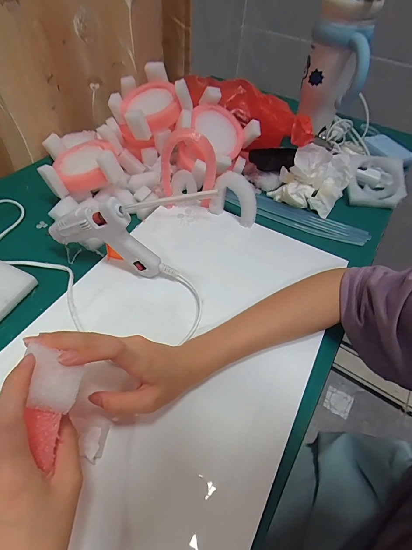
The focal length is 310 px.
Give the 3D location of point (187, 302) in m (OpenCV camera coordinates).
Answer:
(-0.023, 0.035, 0.386)

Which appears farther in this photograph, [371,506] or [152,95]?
[152,95]

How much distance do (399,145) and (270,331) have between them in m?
0.564

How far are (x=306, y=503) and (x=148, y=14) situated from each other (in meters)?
0.885

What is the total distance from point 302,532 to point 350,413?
2.432ft

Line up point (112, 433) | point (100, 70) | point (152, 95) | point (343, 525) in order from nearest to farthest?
point (112, 433)
point (343, 525)
point (152, 95)
point (100, 70)

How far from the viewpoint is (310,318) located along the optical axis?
0.339m

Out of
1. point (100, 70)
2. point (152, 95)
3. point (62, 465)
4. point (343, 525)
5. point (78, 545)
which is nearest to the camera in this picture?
point (62, 465)

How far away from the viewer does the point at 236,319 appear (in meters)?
0.341

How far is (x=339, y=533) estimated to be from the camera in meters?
0.360

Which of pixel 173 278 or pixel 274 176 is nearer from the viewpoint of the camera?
pixel 173 278

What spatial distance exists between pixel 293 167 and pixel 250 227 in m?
0.136

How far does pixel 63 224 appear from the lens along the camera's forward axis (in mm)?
372

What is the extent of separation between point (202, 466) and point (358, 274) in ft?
0.843

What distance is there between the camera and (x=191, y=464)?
279 millimetres

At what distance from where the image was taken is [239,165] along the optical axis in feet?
1.773

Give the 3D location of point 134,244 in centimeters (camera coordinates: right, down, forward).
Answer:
(-8.7, -3.8, 37.6)

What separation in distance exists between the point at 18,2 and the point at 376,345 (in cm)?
66.4

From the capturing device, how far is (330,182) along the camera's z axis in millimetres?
530

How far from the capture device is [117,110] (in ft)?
1.635

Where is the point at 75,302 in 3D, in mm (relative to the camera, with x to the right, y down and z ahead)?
(-156, 33, 370)

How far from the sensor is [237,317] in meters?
0.344
